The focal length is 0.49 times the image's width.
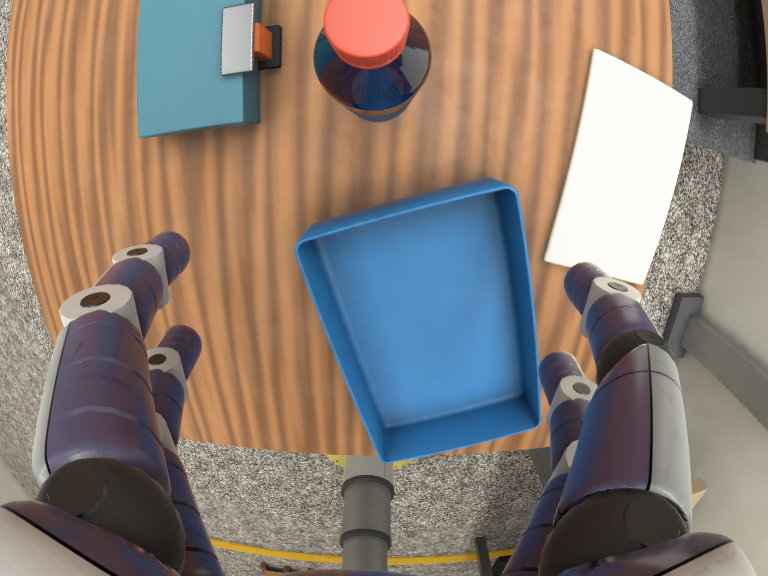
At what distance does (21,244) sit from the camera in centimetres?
113.1

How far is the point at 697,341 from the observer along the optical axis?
1138 mm

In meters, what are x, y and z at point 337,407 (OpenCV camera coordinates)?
(-0.055, 0.141, 0.423)

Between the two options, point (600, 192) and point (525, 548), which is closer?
point (525, 548)

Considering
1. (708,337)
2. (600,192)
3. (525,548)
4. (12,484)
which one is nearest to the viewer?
(525,548)

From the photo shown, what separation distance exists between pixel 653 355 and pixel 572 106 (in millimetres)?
290

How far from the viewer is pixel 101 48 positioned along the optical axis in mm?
255

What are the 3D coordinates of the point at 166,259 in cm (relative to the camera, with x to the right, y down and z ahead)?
(-10.5, -1.4, 15.9)

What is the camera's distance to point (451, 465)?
5.105ft

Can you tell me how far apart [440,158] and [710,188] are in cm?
146.2

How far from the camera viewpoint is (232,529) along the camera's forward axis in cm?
185.7

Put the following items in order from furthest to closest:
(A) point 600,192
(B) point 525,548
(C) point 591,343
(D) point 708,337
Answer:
1. (D) point 708,337
2. (A) point 600,192
3. (C) point 591,343
4. (B) point 525,548

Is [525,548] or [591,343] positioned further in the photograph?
[591,343]

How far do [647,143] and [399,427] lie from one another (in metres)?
0.419

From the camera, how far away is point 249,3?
0.215 m

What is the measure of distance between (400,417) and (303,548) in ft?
7.093

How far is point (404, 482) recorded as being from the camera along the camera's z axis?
5.263 ft

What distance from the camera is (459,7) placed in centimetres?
25.8

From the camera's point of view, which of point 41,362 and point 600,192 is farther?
point 41,362

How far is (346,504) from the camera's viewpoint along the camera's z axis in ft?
3.259

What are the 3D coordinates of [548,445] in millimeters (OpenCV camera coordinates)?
(230, 220, 456)

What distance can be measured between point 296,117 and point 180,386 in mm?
242

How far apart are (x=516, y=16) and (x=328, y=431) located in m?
0.496
